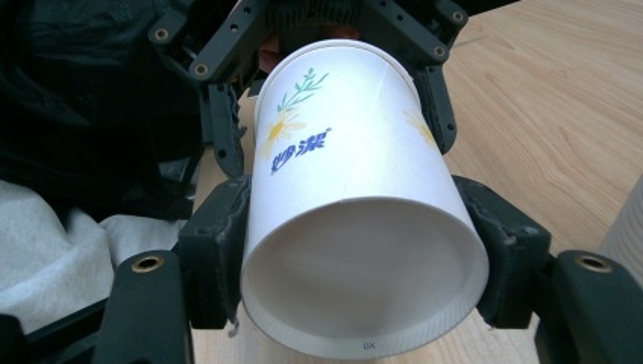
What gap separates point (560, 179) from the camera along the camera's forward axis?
0.253 m

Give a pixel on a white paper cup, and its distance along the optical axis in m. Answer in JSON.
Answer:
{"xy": [349, 175], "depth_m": 0.063}

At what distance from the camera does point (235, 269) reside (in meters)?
0.075

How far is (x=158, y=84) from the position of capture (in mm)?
283

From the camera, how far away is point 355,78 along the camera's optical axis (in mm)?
87

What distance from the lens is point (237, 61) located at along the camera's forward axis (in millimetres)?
146

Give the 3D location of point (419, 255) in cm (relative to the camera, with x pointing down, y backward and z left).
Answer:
(1.6, -7.0, -2.1)

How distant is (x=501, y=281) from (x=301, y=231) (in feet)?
0.144

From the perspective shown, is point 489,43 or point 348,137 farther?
point 489,43

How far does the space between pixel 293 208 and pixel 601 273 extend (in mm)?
57

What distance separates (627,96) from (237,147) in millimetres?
359

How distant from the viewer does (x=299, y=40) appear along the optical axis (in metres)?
0.172

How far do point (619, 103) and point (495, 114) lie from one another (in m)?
0.100

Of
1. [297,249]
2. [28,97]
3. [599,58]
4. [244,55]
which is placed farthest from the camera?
[599,58]

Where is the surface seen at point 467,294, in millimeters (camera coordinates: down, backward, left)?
(25, -74, -33)

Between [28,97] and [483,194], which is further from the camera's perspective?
[28,97]

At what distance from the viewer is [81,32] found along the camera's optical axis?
254mm

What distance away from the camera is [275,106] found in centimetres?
9.2
